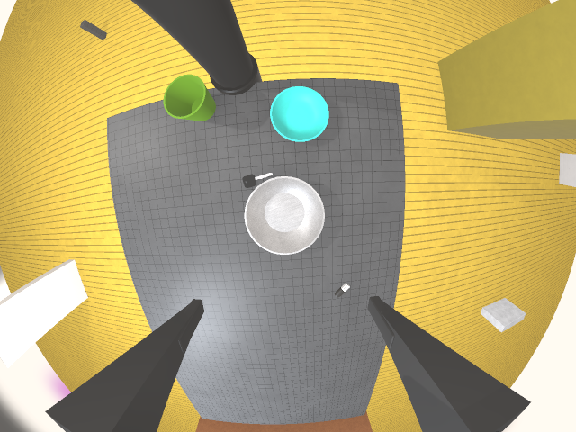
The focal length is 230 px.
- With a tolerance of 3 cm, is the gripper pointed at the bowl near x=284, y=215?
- Yes.
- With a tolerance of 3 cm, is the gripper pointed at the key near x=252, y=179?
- No.
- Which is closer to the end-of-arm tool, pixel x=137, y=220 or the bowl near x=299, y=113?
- It's the bowl near x=299, y=113.
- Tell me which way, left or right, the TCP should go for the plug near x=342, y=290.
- Hmm, right.
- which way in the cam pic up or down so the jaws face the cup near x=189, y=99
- Up, in the camera frame.
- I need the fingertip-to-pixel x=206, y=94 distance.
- 32 cm, roughly.
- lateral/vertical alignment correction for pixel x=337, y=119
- 10 cm right and 16 cm up, roughly.
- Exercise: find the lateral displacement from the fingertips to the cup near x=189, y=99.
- 17 cm left, roughly.
